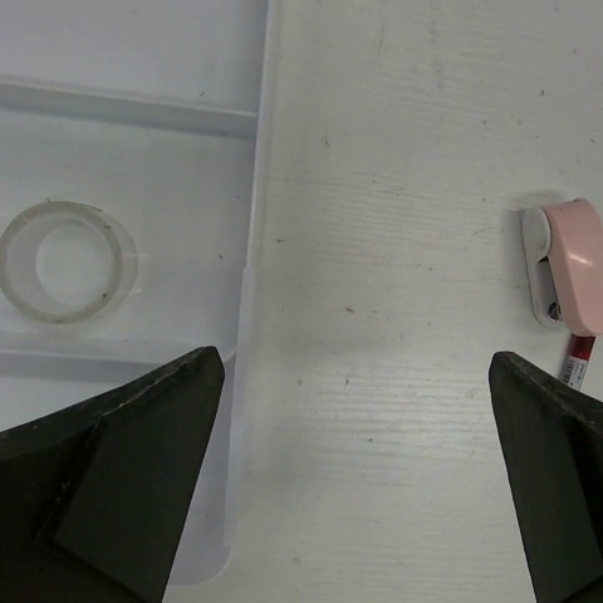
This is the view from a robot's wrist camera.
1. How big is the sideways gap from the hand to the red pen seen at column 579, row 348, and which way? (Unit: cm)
Just about 11.3cm to the right.
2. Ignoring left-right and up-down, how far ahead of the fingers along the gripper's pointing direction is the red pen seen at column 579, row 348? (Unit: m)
0.064m ahead.
